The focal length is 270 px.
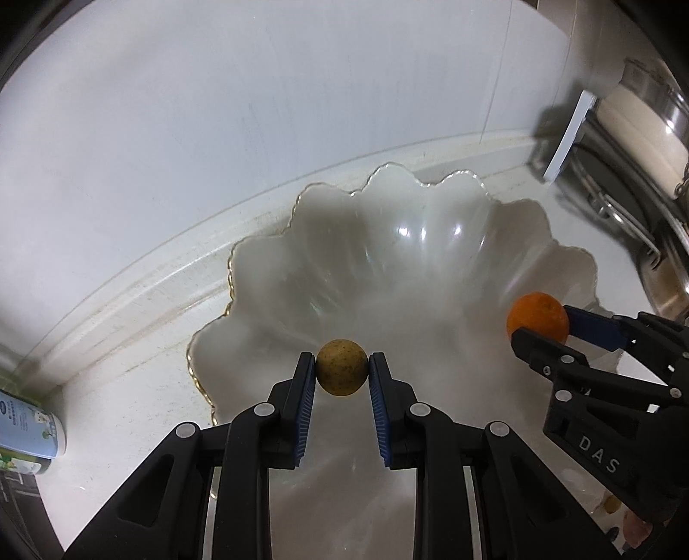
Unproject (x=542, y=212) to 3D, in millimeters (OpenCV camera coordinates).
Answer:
(159, -64, 159)

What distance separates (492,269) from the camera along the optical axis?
7.51 inches

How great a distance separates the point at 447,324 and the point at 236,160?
0.189 metres

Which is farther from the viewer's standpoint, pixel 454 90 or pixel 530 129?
pixel 530 129

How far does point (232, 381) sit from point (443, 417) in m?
0.107

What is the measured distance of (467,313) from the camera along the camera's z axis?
7.44 inches

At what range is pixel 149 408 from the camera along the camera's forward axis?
0.164 metres

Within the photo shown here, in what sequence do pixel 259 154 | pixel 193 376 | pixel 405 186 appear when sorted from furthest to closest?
pixel 405 186 > pixel 259 154 > pixel 193 376

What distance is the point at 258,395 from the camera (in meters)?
0.140

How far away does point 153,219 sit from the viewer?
0.474ft

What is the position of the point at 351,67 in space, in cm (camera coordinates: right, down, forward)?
(0.6, -14.7, 12.7)

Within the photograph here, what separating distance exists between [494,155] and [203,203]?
323mm

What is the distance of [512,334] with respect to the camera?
0.131 meters

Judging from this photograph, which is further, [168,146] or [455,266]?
[455,266]

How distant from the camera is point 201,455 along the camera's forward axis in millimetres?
58

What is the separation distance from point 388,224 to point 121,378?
275 millimetres

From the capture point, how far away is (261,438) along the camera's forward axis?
6.4 cm

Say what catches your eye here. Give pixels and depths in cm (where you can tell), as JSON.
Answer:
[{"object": "bottle", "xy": [30, 427]}, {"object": "small speckled brown fruit", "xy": [342, 373], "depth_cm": 11.4}, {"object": "scalloped bowl", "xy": [267, 276], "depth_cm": 15.6}, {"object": "pot", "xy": [637, 116]}]
